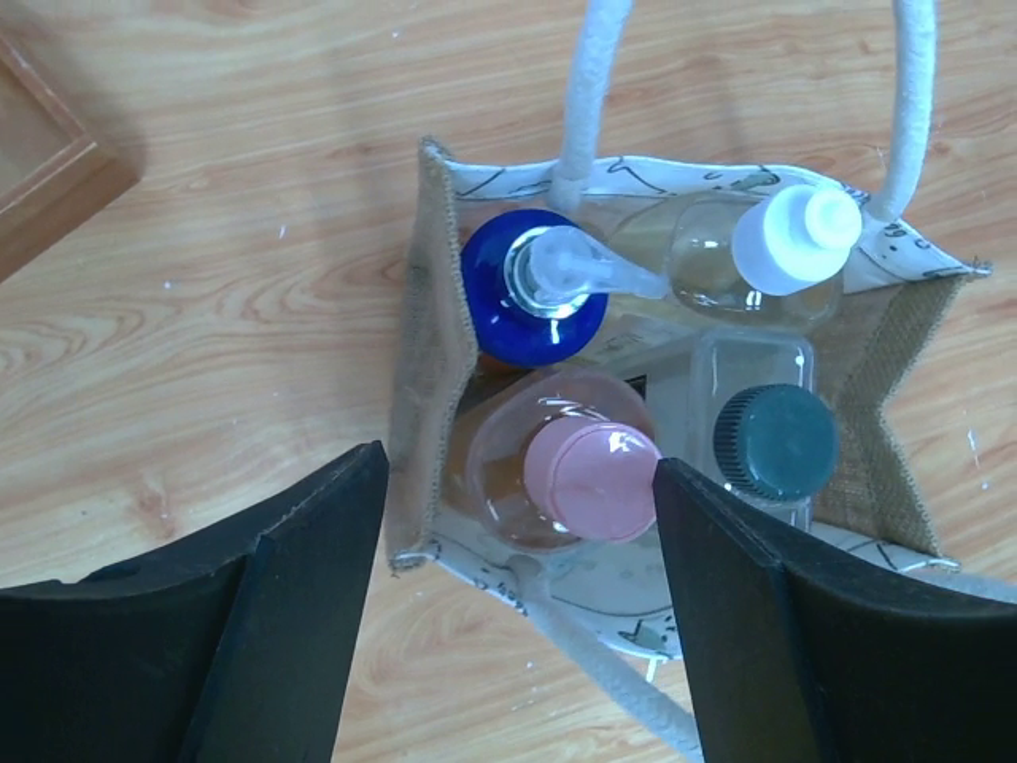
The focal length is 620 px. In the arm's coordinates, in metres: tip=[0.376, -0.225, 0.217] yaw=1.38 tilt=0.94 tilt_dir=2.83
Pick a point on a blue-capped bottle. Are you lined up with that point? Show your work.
Blue-capped bottle: at (537, 277)
Going straight down, the gripper lands at: (497, 456)
Offset right in the image ≈ 0.008 m
Offset up in the image ≈ 0.050 m
Image right, in the arm's axes = (cos(yaw), sin(yaw)) = (cos(1.38), sin(1.38)) = (0.190, 0.982)
Image up, in the arm's axes = (-sin(yaw), cos(yaw)) = (-0.982, 0.190)
Move = offset right × image right + offset up × image up = 0.008 × (0.190, 0.982) + 0.050 × (-0.982, 0.190) = (-0.048, 0.017) m
Goal = tip + move = (0.376, -0.225) + (-0.048, 0.017) = (0.328, -0.208) m
Length of the move = √((-0.048)² + 0.017²) = 0.051 m
Lined up (within 0.02 m)? 0.051 ≥ 0.02, so no
